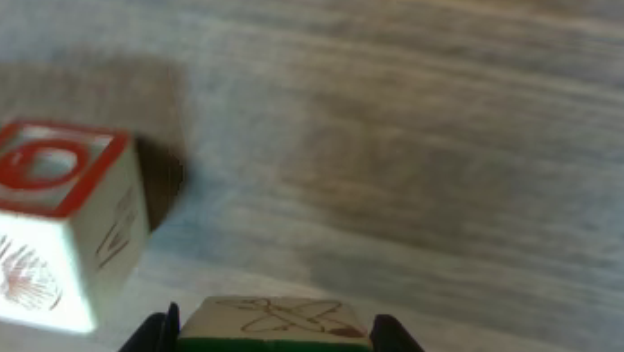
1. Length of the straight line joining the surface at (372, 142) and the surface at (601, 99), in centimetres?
around 4.0 centimetres
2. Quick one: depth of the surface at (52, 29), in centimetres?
around 10.9 centimetres
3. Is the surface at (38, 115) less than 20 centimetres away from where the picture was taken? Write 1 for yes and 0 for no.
1
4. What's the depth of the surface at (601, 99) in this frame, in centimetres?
around 10.0 centimetres
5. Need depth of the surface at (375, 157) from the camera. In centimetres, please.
around 11.4 centimetres
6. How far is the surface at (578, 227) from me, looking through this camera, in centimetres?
around 11.6 centimetres
